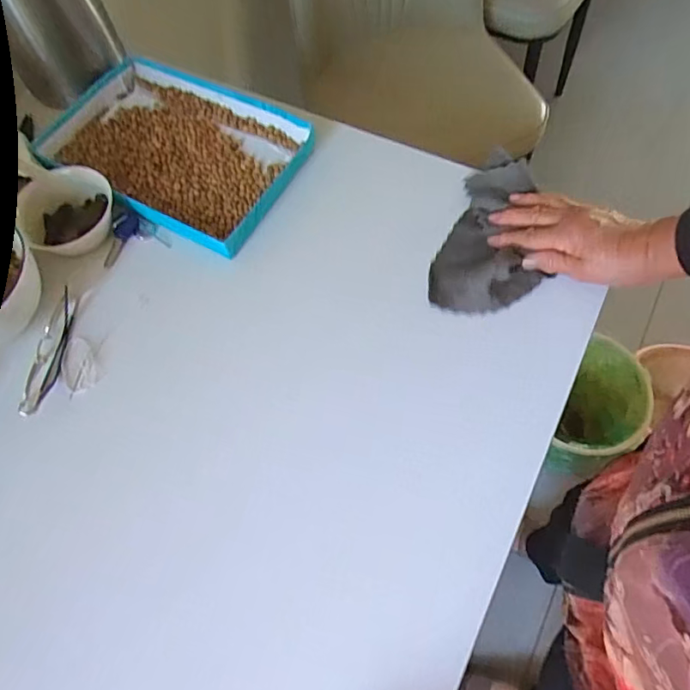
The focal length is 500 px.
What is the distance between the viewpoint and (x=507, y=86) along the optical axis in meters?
1.032

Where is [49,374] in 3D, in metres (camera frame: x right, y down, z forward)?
(-0.288, 0.029, 0.491)

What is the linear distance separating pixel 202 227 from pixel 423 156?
0.868ft

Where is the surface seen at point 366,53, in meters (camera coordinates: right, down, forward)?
(0.043, -0.579, 1.000)

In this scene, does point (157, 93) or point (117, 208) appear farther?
point (157, 93)

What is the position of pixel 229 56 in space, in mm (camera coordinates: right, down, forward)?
(-251, -627, 1093)

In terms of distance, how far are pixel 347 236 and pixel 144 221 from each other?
224mm

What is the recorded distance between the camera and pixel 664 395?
1.133 meters

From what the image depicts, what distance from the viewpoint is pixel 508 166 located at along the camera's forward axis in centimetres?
54.7

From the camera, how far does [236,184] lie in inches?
22.44

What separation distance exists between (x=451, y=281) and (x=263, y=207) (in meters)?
0.224

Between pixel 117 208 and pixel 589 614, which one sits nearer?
pixel 589 614

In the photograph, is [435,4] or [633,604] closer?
[633,604]

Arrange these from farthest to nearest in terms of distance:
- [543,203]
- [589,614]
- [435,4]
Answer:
[435,4]
[543,203]
[589,614]

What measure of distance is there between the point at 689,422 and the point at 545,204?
345 millimetres

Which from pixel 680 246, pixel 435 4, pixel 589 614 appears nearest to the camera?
pixel 589 614

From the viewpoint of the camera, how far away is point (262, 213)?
563mm

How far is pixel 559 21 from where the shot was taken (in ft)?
3.469

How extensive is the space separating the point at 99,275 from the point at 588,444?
83.6cm

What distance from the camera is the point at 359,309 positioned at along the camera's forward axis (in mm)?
605

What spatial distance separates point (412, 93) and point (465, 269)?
0.734 meters

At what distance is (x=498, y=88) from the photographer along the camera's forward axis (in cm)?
104.0

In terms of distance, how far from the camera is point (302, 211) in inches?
22.29
